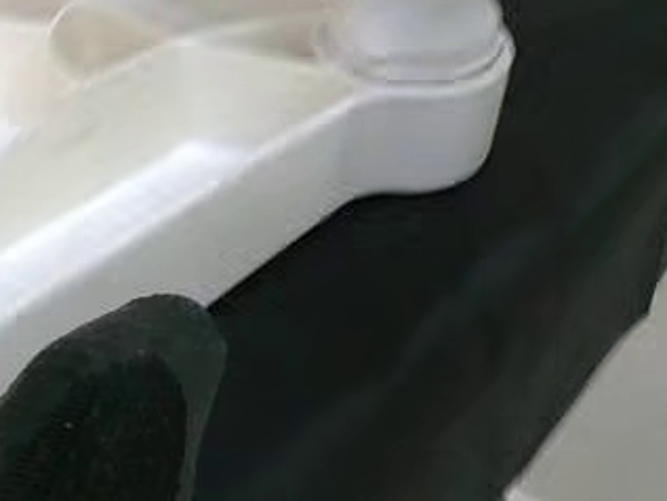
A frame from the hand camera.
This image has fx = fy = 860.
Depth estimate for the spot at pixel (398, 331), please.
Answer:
Approx. 22.4 cm.
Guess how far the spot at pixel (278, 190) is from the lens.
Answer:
Approx. 22.8 cm.
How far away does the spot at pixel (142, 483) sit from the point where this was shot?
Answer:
Approx. 8.0 cm.
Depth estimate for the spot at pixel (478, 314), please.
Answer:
Approx. 23.5 cm.
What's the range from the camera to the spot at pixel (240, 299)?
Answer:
Approx. 22.4 cm.
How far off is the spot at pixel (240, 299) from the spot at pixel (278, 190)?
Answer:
Approx. 3.0 cm.
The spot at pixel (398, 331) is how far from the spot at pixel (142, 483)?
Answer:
Approx. 14.9 cm.
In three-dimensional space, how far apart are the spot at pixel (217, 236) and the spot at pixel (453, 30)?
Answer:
Approx. 7.9 cm.
